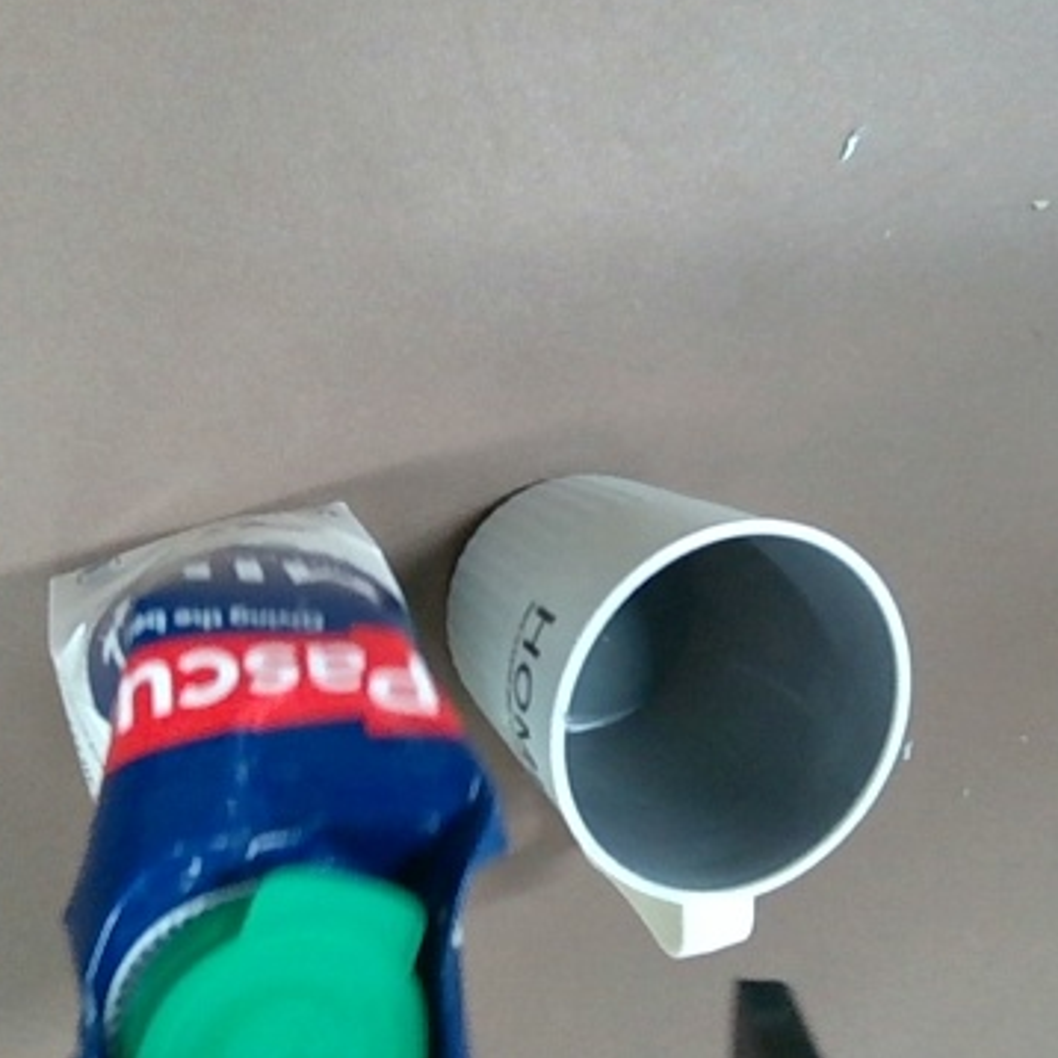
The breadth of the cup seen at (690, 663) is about 7.7 cm.
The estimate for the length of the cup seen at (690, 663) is 11.3 cm.
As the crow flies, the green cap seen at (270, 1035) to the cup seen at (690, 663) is 21.9 cm.
